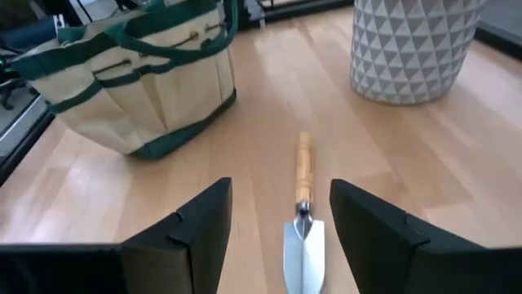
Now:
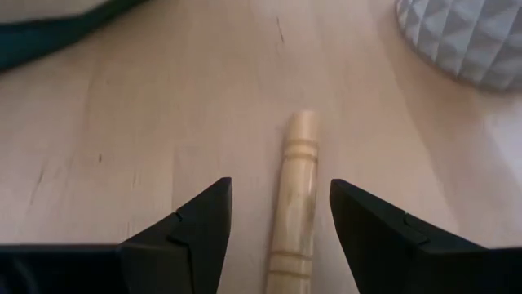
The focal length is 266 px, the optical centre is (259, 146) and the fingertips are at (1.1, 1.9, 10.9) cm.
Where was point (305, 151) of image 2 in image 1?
[303, 151]
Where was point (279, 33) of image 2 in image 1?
[290, 108]
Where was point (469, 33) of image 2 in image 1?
[388, 70]
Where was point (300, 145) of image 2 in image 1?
[301, 149]
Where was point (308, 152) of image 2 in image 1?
[305, 151]
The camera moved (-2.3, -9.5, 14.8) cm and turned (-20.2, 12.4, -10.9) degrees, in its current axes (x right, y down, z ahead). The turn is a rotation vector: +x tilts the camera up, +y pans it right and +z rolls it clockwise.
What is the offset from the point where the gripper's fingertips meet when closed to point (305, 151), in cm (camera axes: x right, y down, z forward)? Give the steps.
In image 1: (303, 151)
Lens distortion: small
Corrected for the turn = (303, 151) rotated by (20.2, -12.4, 10.9) degrees = (253, 58)
Disparity in y = 58 - 151 = -93 px
Pixels from centre = 58 - 146 = -88 px
Depth = (focal length · move down - pixels from centre · move ahead) / disparity = (266 · (-9.5) - (-88) · 14.8) / (-93) = (-2527 - (-1302.4)) / (-93) = -1224.6 / (-93) = 13.2 cm
Right of the camera = (x - centre x) · depth / focal length = (305 - 259) · 13.2 / 266 = 2.3 cm
Down from the camera = (y - centre y) · depth / focal length = (151 - 146) · 13.2 / 266 = 0.2 cm
Offset = (right, down, depth) - fingertips = (2.3, 0.2, 13.2) - (1.1, 1.9, 10.9) = (1.2, -1.7, 2.3) cm
Between the fingers? no
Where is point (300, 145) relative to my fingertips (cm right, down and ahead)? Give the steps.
In image 1: (301, 149)
Lens distortion: small
Corrected for the turn = (301, 149) rotated by (20.2, -12.4, 10.9) degrees = (251, 55)
Disparity in y = 55 - 145 = -90 px
Pixels from centre = 55 - 146 = -91 px
Depth = (focal length · move down - pixels from centre · move ahead) / disparity = (266 · (-9.5) - (-91) · 14.8) / (-90) = (-2527 - (-1346.8)) / (-90) = -1180.2 / (-90) = 13.1 cm
Right of the camera = (x - centre x) · depth / focal length = (300 - 259) · 13.1 / 266 = 2.0 cm
Down from the camera = (y - centre y) · depth / focal length = (145 - 146) · 13.1 / 266 = 0.0 cm
Offset = (right, down, depth) - fingertips = (2.0, 0.0, 13.1) - (1.1, 1.9, 10.9) = (0.9, -1.9, 2.2) cm
Between the fingers? no
